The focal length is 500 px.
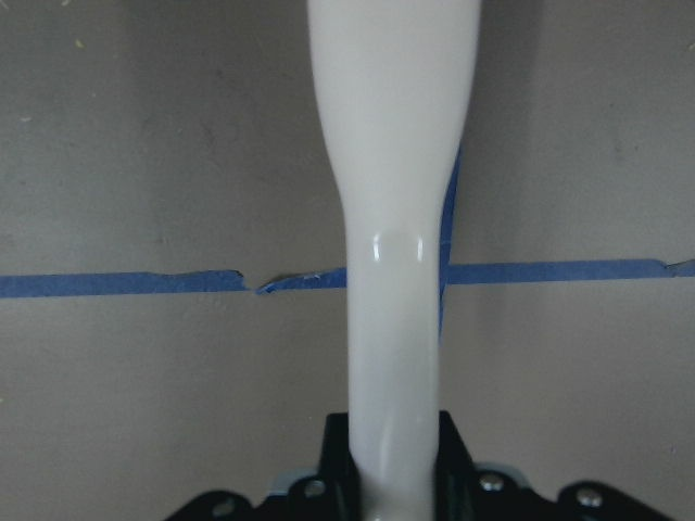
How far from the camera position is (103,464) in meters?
0.246

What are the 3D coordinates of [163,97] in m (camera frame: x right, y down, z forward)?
(-0.066, -0.059, 0.180)

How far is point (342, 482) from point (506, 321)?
0.137 m

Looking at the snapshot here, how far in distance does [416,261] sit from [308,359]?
0.353 feet

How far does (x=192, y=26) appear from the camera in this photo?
171mm

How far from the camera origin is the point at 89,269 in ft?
0.669

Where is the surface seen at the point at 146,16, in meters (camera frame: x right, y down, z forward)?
(-0.068, -0.083, 0.169)

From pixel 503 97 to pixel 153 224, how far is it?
14.4cm

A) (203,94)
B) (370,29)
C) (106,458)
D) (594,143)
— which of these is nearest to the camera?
(370,29)

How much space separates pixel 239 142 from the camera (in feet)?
0.621

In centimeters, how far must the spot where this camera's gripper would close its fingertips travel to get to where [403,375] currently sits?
3.1

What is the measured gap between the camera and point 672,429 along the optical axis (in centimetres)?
27.6

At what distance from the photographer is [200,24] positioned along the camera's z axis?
171 mm

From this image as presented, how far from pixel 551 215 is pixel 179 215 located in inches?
6.04

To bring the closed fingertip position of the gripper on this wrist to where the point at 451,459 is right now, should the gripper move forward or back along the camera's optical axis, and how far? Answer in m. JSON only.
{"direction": "back", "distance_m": 0.033}

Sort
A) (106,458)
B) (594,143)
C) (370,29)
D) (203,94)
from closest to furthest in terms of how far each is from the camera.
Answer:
(370,29), (203,94), (594,143), (106,458)

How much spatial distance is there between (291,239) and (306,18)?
8.2 cm

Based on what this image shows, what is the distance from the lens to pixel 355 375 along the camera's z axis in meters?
0.149

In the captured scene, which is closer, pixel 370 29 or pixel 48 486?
pixel 370 29

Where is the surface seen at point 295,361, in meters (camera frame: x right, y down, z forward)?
(-0.024, 0.046, 0.233)

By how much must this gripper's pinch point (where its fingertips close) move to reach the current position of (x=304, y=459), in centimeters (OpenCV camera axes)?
(-3.5, 4.3, 9.8)

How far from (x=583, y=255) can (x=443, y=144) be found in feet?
0.383

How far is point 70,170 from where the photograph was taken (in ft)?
0.614

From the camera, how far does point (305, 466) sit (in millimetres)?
260

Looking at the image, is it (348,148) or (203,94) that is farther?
(203,94)

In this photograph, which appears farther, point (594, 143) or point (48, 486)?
point (48, 486)

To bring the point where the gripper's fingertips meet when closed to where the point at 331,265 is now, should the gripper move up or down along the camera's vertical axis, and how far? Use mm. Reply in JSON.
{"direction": "up", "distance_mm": 57}
